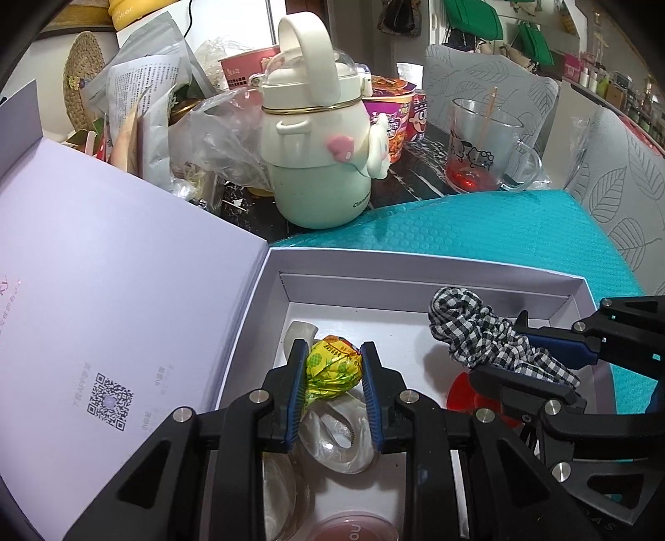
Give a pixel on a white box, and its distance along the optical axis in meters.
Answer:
(457, 266), 0.132 meters

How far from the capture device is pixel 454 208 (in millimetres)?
221

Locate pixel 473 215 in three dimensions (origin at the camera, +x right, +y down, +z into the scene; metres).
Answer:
(0.139, -0.065, 0.215)

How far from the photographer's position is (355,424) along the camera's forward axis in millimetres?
100

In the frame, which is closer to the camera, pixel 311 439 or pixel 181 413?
pixel 181 413

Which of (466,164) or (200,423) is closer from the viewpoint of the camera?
(200,423)

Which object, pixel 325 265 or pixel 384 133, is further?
pixel 384 133

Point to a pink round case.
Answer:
(353,529)

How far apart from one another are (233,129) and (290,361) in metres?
0.179

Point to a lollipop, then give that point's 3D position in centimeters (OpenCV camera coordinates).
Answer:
(333, 371), at (0.1, 3.7, 10.1)

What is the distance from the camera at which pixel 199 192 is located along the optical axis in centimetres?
18.6

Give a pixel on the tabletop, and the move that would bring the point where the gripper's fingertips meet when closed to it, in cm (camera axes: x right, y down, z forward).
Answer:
(420, 179), offset (11.4, -16.4, 16.2)

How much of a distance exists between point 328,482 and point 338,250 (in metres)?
0.133

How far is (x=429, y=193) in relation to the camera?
0.273 m

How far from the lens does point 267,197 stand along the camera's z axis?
0.286m

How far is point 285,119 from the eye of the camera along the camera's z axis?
151 mm

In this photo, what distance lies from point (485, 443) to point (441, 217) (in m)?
0.203

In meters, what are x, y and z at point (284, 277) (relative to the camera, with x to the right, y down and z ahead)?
(-0.029, -0.002, 0.159)

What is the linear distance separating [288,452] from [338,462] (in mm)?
45

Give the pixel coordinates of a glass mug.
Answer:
[486, 146]

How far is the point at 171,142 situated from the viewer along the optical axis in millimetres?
159

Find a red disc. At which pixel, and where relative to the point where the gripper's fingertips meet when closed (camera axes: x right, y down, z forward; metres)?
(461,391), offset (0.077, 0.030, -0.004)

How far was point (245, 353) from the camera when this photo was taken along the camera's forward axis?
11.7cm
